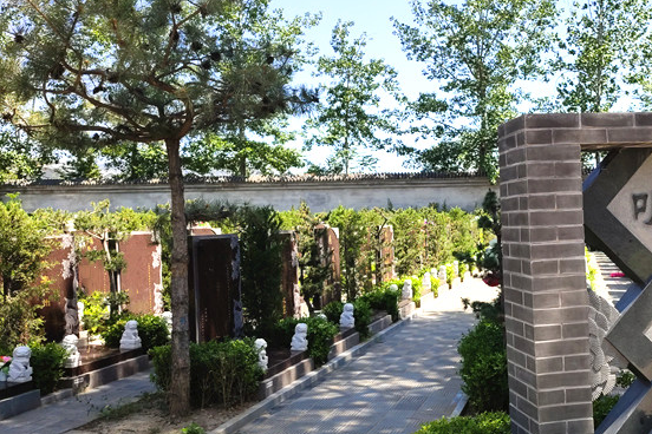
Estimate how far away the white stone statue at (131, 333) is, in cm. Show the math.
Edge pixels: (130, 319), (130, 350)
Actual size ≈ 33.4 cm
Size in the image = 350 - 319 = 31 px
Focal length ≈ 740 px
Depth = focal length * actual size / size in the image = 740 * 33.4 / 31 = 797.3 cm
